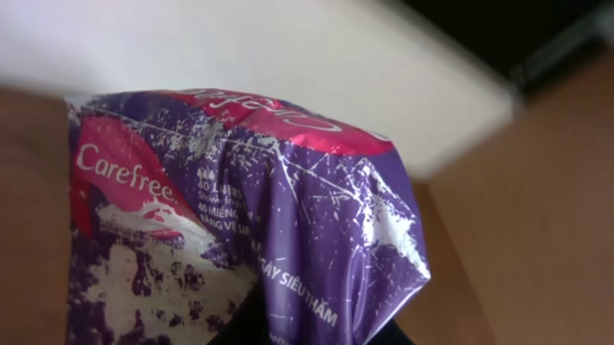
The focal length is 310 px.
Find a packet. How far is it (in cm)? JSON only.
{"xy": [237, 192], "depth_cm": 8.2}
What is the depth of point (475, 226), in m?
0.956
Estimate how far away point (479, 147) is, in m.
0.979
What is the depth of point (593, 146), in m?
0.758
